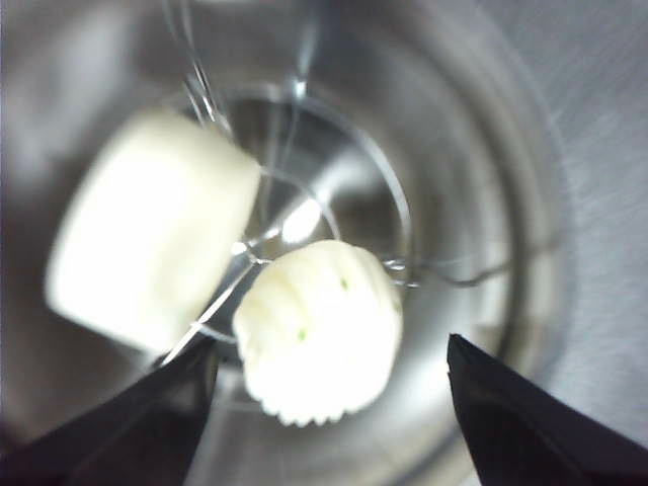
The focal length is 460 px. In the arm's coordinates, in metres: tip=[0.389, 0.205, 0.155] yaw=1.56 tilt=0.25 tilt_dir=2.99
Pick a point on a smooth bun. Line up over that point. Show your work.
Smooth bun: at (152, 227)
Where the gripper would land: (334, 344)
Error right in the picture ≈ -0.045 m
Error up in the picture ≈ 0.035 m
Picture right, in the arm's axes = (cos(yaw), sin(yaw)) = (cos(1.56), sin(1.56)) = (0.011, 1.000)
Picture up, in the arm's axes = (-sin(yaw), cos(yaw)) = (-1.000, 0.011)
Move = error right · picture right + error up · picture up = -0.045 · (0.011, 1.000) + 0.035 · (-1.000, 0.011) = (-0.035, -0.045) m
Target = tip + move = (0.389, 0.205) + (-0.035, -0.045) = (0.354, 0.160) m
Distance to move = √((-0.035)² + (-0.045)²) = 0.057 m
Lined up before the move (within 0.02 m)? 0.057 ≥ 0.02, so no
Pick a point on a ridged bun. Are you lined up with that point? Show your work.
Ridged bun: at (318, 329)
Where the gripper would land: (334, 344)
Error right in the picture ≈ -0.004 m
Error up in the picture ≈ 0.004 m
Picture right, in the arm's axes = (cos(yaw), sin(yaw)) = (cos(1.56), sin(1.56)) = (0.011, 1.000)
Picture up, in the arm's axes = (-sin(yaw), cos(yaw)) = (-1.000, 0.011)
Move = error right · picture right + error up · picture up = -0.004 · (0.011, 1.000) + 0.004 · (-1.000, 0.011) = (-0.004, -0.004) m
Target = tip + move = (0.389, 0.205) + (-0.004, -0.004) = (0.385, 0.201) m
Distance to move = √((-0.004)² + (-0.004)²) = 0.006 m
Lined up (within 0.02 m)? 0.006 < 0.02, so yes
